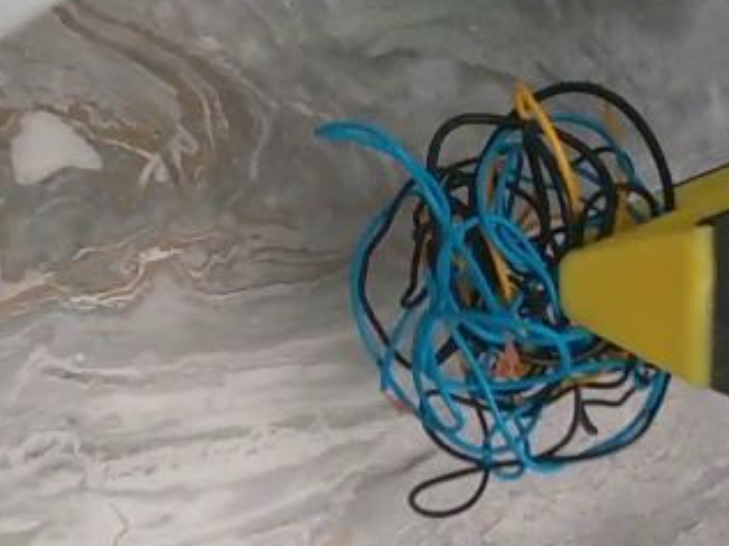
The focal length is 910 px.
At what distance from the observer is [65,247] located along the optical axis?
0.221 meters

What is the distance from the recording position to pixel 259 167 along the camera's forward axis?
0.841 feet

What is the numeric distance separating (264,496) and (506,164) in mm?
106

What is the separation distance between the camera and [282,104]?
0.265 metres

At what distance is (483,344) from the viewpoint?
0.214m

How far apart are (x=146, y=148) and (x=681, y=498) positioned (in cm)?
23.2

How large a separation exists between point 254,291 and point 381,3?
0.110m

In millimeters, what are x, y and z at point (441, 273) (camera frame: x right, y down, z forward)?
(18, 0, 208)

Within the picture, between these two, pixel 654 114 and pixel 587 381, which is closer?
pixel 587 381

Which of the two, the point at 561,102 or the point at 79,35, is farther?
the point at 561,102

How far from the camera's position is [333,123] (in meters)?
0.271

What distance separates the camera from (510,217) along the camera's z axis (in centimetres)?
22.0

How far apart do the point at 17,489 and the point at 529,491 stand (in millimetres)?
158

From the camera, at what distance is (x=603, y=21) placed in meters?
0.363

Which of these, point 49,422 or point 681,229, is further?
point 49,422

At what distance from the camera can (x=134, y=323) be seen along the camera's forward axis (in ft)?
0.749

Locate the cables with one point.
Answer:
(497,289)

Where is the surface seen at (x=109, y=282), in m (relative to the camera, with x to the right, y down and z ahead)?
(-0.063, 0.002, 0.227)
